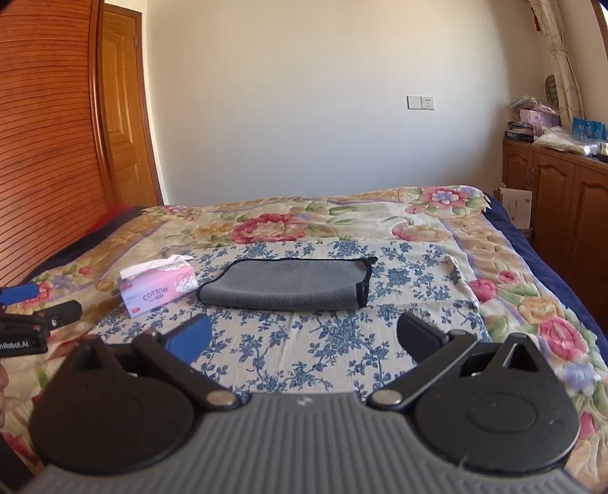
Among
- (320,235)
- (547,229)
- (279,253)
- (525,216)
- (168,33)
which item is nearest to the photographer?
(279,253)

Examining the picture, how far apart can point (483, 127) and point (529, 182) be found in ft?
1.650

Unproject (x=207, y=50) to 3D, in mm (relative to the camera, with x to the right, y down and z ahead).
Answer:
(-693, -1400, 1531)

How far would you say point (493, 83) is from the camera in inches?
50.62

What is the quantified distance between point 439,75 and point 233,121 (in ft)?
4.588

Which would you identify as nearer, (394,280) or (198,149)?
(394,280)

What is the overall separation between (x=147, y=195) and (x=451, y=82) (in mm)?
2272

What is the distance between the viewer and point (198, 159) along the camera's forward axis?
191.3cm

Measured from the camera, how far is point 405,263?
562 millimetres

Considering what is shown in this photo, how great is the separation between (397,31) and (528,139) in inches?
40.42

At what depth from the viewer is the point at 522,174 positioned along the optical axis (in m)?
1.256

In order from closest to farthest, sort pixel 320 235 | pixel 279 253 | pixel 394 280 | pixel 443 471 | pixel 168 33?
pixel 443 471 < pixel 394 280 < pixel 279 253 < pixel 320 235 < pixel 168 33

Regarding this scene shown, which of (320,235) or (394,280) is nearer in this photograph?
(394,280)

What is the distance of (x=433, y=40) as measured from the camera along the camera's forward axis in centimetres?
127.0

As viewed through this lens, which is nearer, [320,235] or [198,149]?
[320,235]

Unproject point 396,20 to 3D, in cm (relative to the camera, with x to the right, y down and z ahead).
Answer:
(57.0, -143.3, 126.1)

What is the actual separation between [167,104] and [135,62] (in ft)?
1.581

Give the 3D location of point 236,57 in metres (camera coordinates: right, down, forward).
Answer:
(-0.469, -1.290, 1.541)

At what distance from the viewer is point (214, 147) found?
1.854 metres

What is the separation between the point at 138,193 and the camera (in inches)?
69.70

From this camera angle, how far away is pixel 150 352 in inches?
2.84

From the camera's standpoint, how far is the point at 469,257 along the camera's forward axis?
573mm

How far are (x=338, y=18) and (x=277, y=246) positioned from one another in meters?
1.600
